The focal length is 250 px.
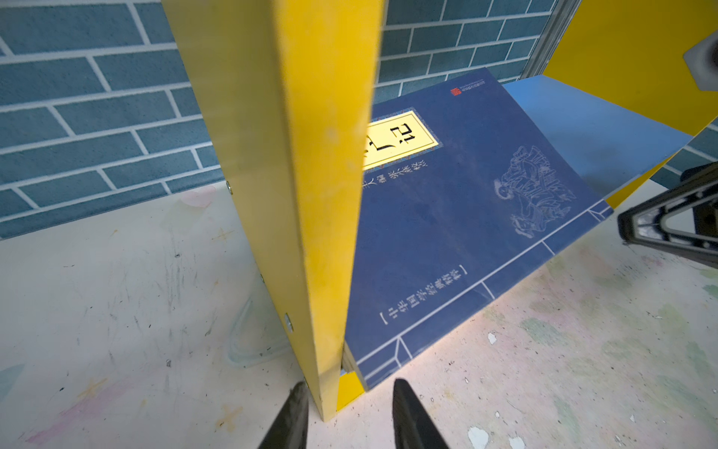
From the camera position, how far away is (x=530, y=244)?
13.2 cm

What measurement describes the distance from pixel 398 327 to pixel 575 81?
49.5 centimetres

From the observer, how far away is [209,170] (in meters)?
0.44

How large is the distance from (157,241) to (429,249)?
38.1 centimetres

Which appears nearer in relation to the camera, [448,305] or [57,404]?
[448,305]

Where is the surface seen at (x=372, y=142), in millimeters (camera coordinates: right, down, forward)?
(13, -56, 149)

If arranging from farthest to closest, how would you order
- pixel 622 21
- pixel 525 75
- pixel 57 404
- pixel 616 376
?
1. pixel 525 75
2. pixel 622 21
3. pixel 616 376
4. pixel 57 404

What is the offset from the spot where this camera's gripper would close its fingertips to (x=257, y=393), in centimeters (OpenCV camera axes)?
(-8.9, 8.3, 15.2)

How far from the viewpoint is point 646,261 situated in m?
0.38

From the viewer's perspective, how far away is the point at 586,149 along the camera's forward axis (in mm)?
273

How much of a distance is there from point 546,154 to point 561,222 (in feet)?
0.16

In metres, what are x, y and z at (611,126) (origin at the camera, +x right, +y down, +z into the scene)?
(0.323, -0.138, 0.310)

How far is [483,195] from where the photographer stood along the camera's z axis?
0.465ft

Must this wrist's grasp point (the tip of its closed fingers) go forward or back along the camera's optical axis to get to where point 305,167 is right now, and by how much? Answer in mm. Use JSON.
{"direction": "back", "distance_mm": 58}

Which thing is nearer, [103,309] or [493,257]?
[493,257]

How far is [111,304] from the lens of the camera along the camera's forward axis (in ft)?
0.96

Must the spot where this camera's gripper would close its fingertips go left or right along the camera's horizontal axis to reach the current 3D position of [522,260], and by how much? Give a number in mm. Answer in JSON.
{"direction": "right", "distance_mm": 89}

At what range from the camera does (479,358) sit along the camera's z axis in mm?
278

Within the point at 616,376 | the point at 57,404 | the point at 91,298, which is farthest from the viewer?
the point at 91,298

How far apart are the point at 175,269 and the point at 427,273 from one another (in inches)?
13.15

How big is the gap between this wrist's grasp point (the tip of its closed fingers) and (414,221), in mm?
78

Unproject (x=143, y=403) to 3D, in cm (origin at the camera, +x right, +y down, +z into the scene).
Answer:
(-19.4, 13.8, 23.7)

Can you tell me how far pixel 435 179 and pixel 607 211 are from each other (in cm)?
10.3

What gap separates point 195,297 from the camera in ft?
1.00

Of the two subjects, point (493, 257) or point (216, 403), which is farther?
point (216, 403)

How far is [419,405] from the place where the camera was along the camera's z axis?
7.8cm

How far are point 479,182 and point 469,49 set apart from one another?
22.02 inches
